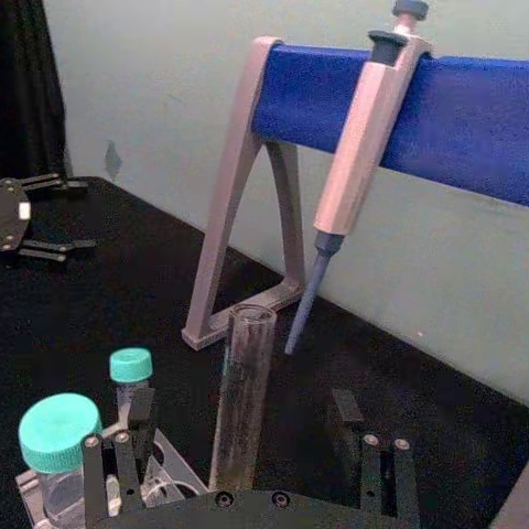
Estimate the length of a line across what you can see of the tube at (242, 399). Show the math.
Actual span ≈ 1.7 cm
Edges: (219, 396), (263, 403)
Span in the image = √((263 − 219)² + (403 − 396)²) = 45 px
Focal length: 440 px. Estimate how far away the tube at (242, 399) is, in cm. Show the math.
Depth = focal length × actual span / span in the image = 440 × 1.7 / 45 = 16.6 cm
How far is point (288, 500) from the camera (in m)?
0.10
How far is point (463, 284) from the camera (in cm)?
38.1
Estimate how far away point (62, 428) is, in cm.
18.6
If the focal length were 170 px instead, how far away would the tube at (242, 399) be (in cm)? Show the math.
Depth = focal length × actual span / span in the image = 170 × 1.7 / 45 = 6.4 cm
